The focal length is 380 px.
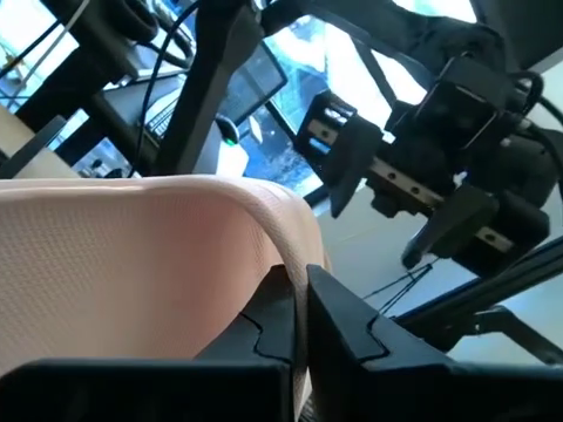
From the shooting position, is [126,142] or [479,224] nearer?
[479,224]

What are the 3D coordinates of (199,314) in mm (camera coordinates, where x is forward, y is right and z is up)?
(144, -32, -40)

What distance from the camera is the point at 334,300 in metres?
0.08

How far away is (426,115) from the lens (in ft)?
0.95

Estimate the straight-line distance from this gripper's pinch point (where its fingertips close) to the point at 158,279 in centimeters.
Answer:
5.5

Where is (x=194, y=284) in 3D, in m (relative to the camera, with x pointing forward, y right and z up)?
(0.140, -0.033, -0.028)

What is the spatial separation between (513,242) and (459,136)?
8.3 centimetres

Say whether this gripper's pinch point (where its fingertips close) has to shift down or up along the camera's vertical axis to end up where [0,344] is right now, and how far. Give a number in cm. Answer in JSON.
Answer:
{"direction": "down", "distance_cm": 2.6}

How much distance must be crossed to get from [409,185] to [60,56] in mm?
680

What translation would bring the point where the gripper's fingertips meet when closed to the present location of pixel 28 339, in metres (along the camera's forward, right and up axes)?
(0.015, -0.090, -0.025)

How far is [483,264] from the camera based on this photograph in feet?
0.95

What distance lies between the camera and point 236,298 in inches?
5.58

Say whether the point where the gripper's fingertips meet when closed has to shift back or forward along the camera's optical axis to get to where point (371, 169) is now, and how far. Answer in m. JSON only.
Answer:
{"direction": "forward", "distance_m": 0.192}

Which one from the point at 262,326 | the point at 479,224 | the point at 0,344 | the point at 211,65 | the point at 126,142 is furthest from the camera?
the point at 126,142

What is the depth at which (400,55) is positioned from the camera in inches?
14.14

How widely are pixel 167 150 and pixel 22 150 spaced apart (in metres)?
0.16

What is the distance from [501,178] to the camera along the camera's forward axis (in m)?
0.29

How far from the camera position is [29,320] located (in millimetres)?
123

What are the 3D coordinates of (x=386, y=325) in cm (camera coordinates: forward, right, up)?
(7.0, 1.9, -2.1)

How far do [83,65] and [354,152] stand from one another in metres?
0.58

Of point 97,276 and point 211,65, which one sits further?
point 211,65

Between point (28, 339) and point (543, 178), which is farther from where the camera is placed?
point (543, 178)

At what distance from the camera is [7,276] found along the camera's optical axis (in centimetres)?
11.4

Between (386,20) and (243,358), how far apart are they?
1.271 ft

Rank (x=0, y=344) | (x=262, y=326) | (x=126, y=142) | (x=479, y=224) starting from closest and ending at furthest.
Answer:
1. (x=262, y=326)
2. (x=0, y=344)
3. (x=479, y=224)
4. (x=126, y=142)

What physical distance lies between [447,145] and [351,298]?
0.815ft

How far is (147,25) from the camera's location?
2.329 ft
